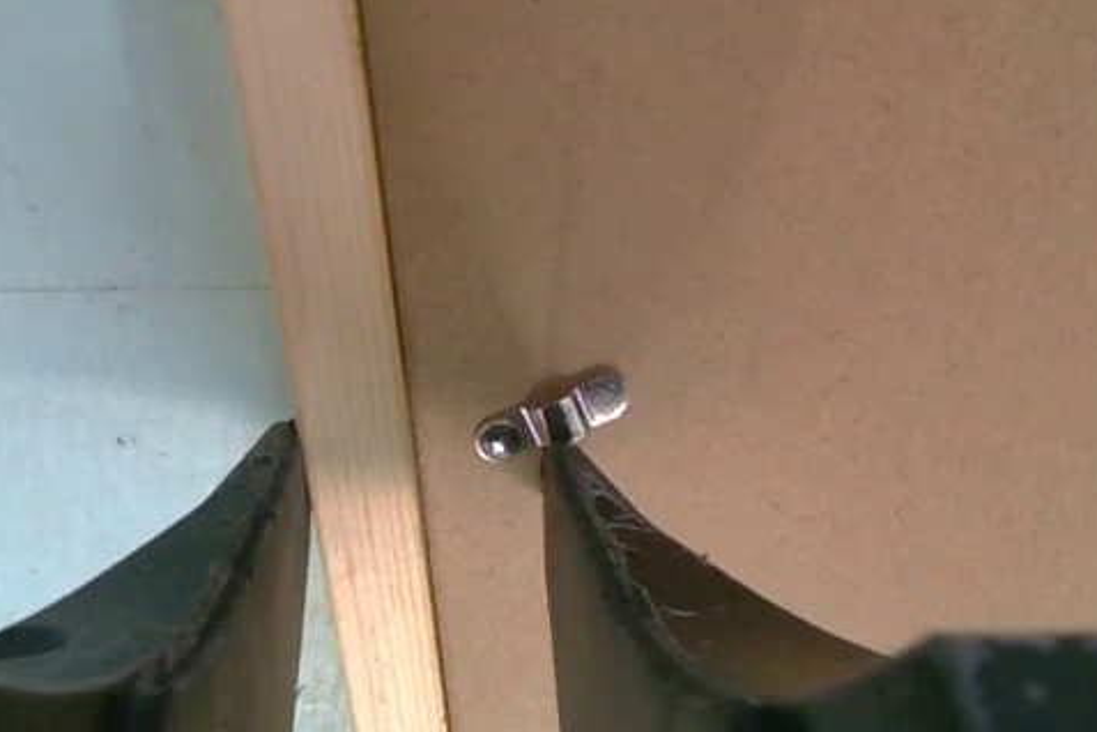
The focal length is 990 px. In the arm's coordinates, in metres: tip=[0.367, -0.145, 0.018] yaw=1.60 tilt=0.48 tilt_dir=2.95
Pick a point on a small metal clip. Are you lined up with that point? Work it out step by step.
Small metal clip: at (539, 424)
Spot straight below the gripper: (439, 448)
Gap right in the image: about 0.016 m
Gap up in the image: about 0.005 m
Image right, in the arm's axes = (cos(yaw), sin(yaw)) = (cos(1.60), sin(1.60)) = (-0.029, 1.000)
Image up, in the arm's axes = (-sin(yaw), cos(yaw)) = (-1.000, -0.029)
Move = gap right * image right + gap up * image up = 0.016 * (-0.029, 1.000) + 0.005 * (-1.000, -0.029) = (-0.005, 0.016) m
New position = tip + move = (0.367, -0.145) + (-0.005, 0.016) = (0.362, -0.129) m
Length of the move = sqrt((-0.005)^2 + 0.016^2) = 0.017 m
Lined up (within 0.02 m)? 0.017 < 0.02, so yes
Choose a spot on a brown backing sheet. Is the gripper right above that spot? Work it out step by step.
Brown backing sheet: at (898, 93)
Spot straight below the gripper: (439, 448)
Gap right in the image: about 0.065 m
Gap up in the image: about 0.054 m
Image right, in the arm's axes = (cos(yaw), sin(yaw)) = (cos(1.60), sin(1.60)) = (-0.029, 1.000)
Image up, in the arm's axes = (-sin(yaw), cos(yaw)) = (-1.000, -0.029)
Move = gap right * image right + gap up * image up = 0.065 * (-0.029, 1.000) + 0.054 * (-1.000, -0.029) = (-0.056, 0.063) m
New position = tip + move = (0.367, -0.145) + (-0.056, 0.063) = (0.311, -0.082) m
Length of the move = sqrt((-0.056)^2 + 0.063^2) = 0.084 m
Lined up (within 0.02 m)? 0.084 >= 0.02, so no
